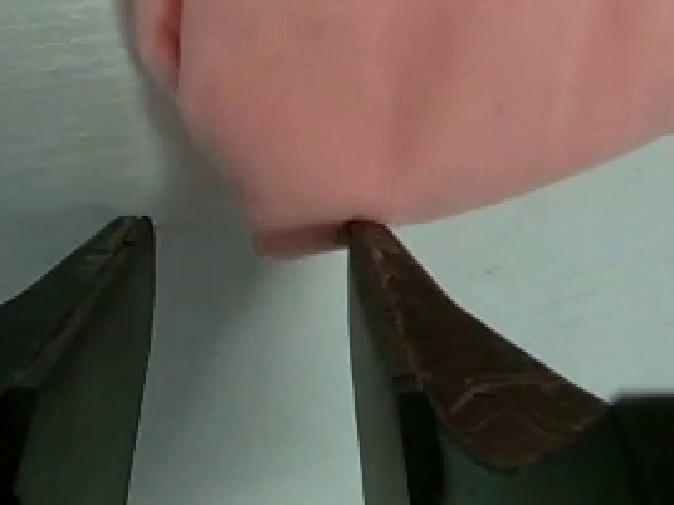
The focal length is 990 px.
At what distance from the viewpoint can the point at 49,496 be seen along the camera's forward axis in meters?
0.090

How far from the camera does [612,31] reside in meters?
0.159

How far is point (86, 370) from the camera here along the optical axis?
0.343ft

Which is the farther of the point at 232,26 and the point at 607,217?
the point at 607,217

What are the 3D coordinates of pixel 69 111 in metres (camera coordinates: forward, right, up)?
(0.139, -0.039, 0.020)

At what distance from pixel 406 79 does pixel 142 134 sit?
0.041 m

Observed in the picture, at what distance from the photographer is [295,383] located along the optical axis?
0.185 metres

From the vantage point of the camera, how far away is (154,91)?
14.5 centimetres

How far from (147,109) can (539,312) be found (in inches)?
3.97

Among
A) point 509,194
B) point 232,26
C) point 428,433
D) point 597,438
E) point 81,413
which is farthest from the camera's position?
point 509,194

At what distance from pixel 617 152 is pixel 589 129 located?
0.041ft

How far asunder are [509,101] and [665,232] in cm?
8.0

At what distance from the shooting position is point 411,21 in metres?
0.145

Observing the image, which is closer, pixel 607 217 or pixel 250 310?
pixel 250 310

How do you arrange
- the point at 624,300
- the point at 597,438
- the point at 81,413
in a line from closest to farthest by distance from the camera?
the point at 597,438
the point at 81,413
the point at 624,300

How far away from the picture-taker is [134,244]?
0.134 meters

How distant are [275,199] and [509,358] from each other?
61mm

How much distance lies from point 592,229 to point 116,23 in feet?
0.368

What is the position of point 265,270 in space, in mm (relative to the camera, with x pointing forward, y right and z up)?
(170, -12, -3)

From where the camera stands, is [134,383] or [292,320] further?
[292,320]

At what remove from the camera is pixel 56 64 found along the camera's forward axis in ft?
0.443

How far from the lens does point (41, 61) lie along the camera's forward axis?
0.439 ft

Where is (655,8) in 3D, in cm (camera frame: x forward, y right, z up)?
(16.1, 5.2, 4.0)
